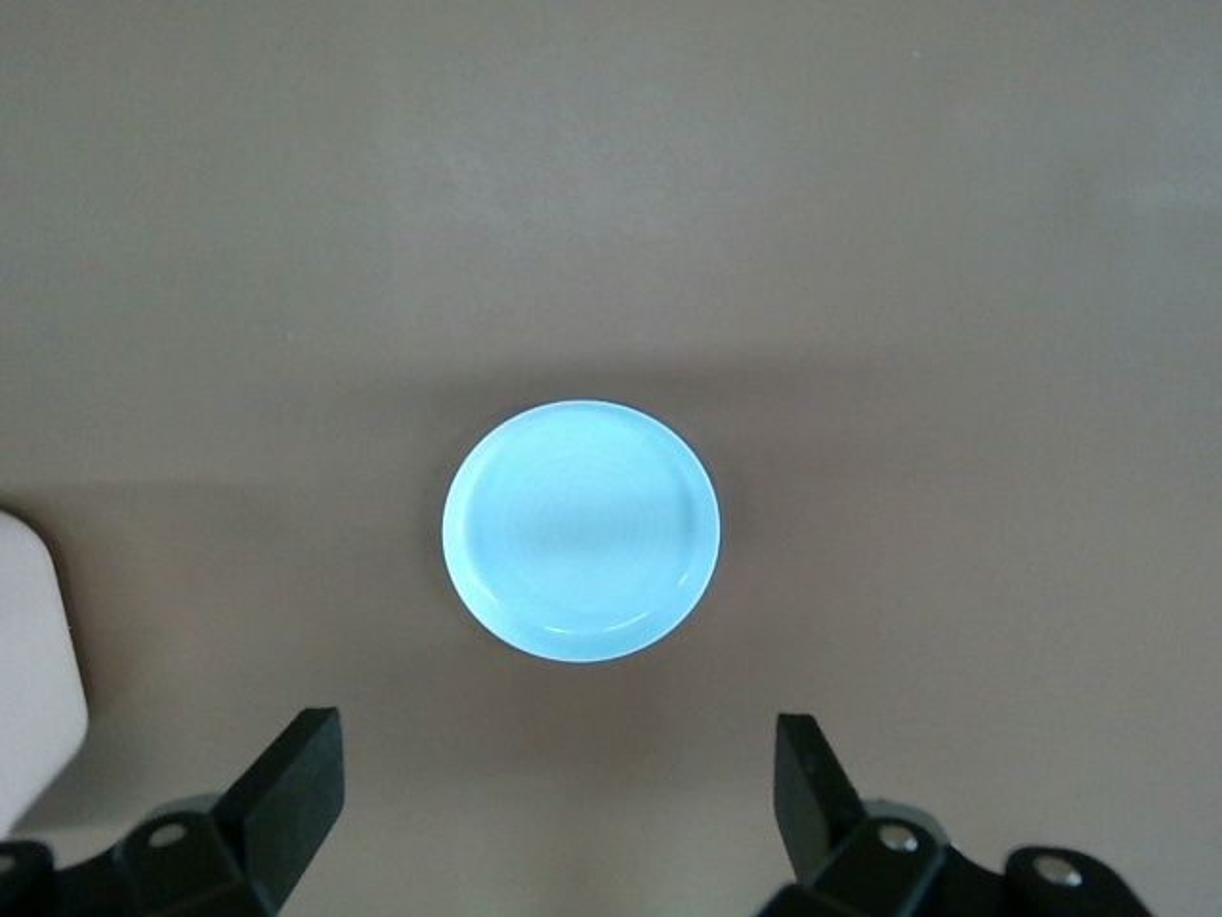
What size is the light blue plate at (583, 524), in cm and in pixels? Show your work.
Real size ≈ 18.5 cm
Edge pixels: (443, 532), (718, 532)
Size in pixels = 718 - 443 = 275 px
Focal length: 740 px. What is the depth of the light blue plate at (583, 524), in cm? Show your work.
Depth = focal length · real size / size in pixels = 740 · 18.5 / 275 = 49.8 cm
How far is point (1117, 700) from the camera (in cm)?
57.1
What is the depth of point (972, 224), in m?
0.478
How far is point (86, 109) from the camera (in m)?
0.433
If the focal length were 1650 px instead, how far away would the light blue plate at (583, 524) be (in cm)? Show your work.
Depth = focal length · real size / size in pixels = 1650 · 18.5 / 275 = 111.0 cm
